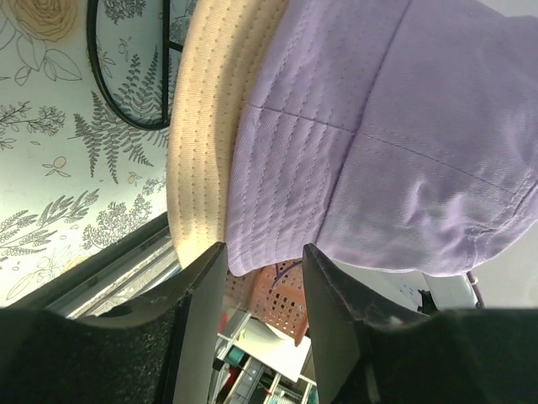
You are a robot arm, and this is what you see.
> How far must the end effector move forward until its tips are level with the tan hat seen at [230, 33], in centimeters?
about 5.4 cm
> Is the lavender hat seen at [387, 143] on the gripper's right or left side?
right
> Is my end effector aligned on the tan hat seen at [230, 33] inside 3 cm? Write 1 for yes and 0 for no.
0
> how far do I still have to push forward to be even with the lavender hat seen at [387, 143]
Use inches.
about 1.5 in
